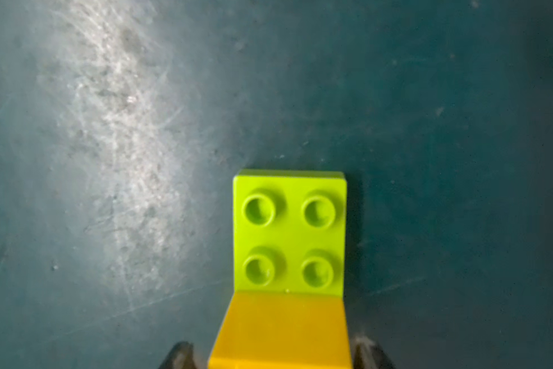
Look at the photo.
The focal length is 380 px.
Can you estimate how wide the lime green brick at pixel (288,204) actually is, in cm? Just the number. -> 3.1
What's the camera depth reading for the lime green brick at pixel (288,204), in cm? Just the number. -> 10.6
